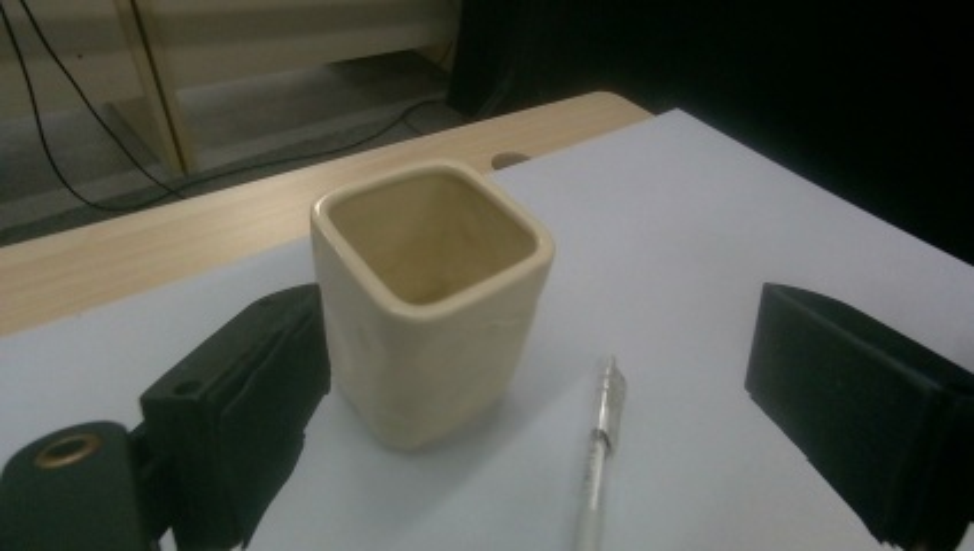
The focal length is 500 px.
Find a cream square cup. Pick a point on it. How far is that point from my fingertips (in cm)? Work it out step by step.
Where the fingertips would meet: pixel (529, 308), depth: about 11.4 cm
Cream square cup: pixel (435, 253), depth: about 25.7 cm
Forward = object depth - fingertip depth = 25.7 - 11.4 = 14.3 cm
Right of the fingertips: about -3.6 cm
Down from the fingertips: about -1.9 cm
Distance = sqrt(forward^2 + right^2 + down^2) = sqrt(14.3^2 + (-3.6)^2 + (-1.9)^2) = 14.9 cm
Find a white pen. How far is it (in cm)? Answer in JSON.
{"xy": [603, 441], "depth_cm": 25.6}
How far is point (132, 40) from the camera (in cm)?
110.2
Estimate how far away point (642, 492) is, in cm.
24.7
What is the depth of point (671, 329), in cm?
33.2
